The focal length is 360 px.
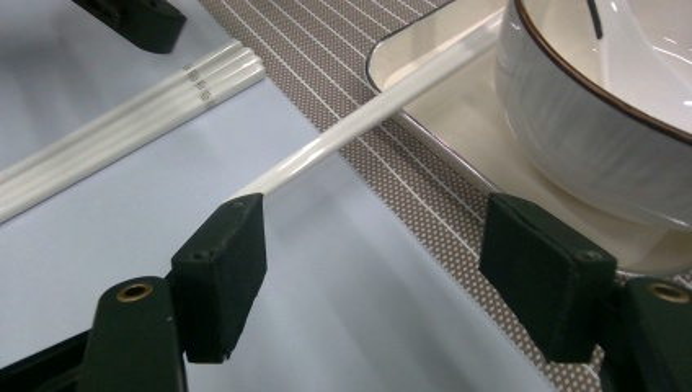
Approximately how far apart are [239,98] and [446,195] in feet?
0.39

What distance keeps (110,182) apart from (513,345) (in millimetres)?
181

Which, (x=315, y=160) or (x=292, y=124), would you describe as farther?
(x=292, y=124)

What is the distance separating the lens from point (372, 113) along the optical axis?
14.3cm

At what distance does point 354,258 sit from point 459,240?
41 mm

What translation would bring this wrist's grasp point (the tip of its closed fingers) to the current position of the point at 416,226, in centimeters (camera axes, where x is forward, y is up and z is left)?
(3.1, -0.6, -2.0)

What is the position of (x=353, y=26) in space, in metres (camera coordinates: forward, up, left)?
(0.214, 0.102, -0.005)

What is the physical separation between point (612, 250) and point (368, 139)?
0.349ft

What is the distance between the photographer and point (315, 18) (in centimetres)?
22.0

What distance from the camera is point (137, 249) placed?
14.6 cm

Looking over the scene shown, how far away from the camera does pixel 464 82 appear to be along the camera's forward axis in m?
0.18

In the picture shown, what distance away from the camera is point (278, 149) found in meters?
0.17

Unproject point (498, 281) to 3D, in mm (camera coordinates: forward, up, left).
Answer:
(86, -21, -37)

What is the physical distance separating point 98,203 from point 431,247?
147 millimetres

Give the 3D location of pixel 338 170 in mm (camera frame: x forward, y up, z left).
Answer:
(160, 11, 3)

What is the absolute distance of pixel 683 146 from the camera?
0.08 m

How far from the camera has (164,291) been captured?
63 millimetres

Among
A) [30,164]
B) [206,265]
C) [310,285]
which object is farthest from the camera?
[30,164]

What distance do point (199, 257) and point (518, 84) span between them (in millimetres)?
101

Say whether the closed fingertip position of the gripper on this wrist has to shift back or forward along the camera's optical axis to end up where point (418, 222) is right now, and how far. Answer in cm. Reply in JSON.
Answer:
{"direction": "forward", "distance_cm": 3.1}

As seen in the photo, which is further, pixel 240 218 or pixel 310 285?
pixel 310 285

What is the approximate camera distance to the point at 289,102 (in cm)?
18.4

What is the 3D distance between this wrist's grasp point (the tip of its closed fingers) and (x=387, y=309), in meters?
0.04

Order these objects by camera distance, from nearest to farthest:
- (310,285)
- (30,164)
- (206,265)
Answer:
(206,265), (310,285), (30,164)

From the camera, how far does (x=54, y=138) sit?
181mm

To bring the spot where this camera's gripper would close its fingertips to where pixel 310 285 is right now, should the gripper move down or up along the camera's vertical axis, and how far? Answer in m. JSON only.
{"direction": "down", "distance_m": 0.027}

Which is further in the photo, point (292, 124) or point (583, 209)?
point (292, 124)
